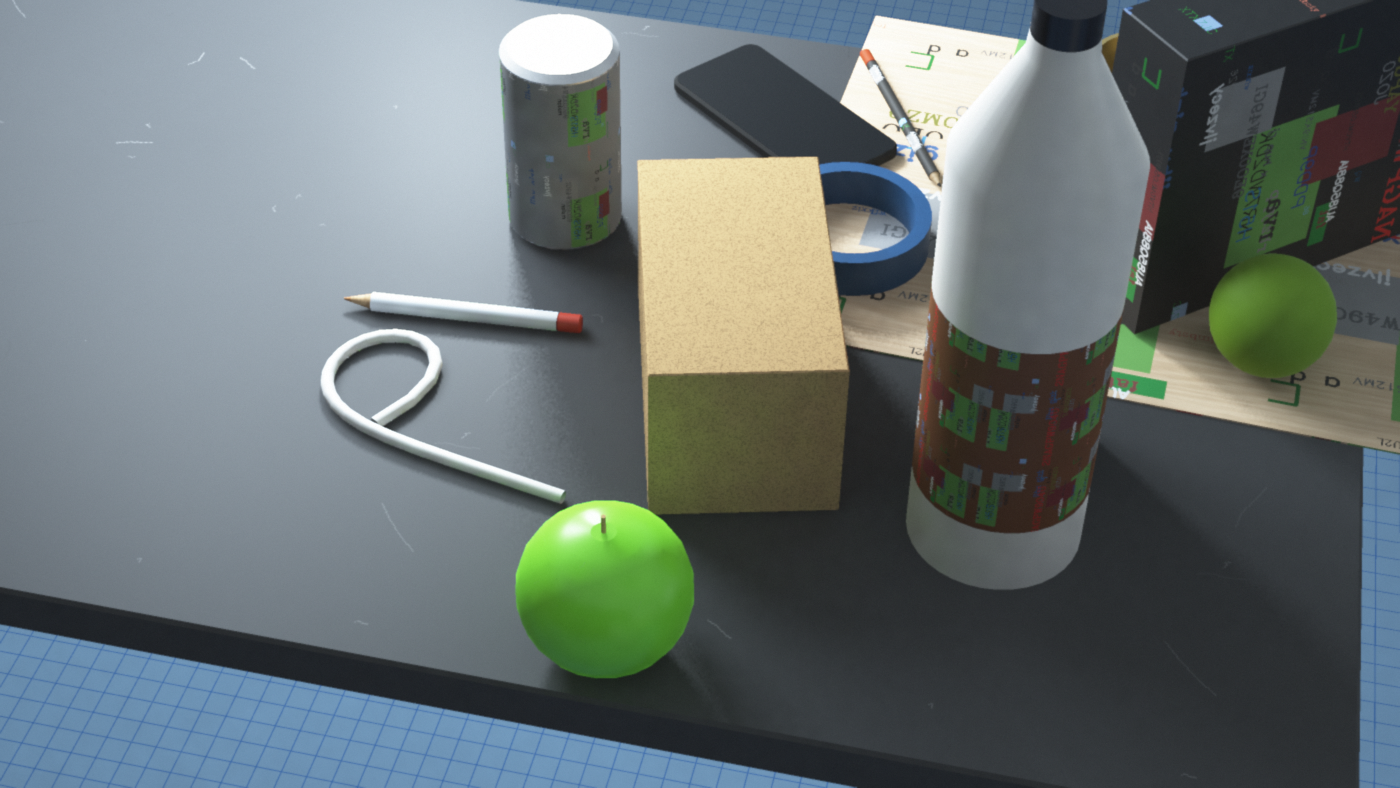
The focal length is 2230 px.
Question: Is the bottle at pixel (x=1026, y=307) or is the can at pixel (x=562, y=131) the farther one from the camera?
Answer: The can

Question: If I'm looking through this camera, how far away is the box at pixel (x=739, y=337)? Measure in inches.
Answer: Approx. 42.6 inches

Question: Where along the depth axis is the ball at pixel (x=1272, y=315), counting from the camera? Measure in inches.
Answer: Approx. 45.8 inches

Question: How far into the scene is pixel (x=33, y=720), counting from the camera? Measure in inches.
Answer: Approx. 87.6 inches

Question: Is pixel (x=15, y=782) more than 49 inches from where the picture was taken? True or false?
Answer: True

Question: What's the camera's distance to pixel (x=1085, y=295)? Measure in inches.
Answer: Approx. 38.2 inches

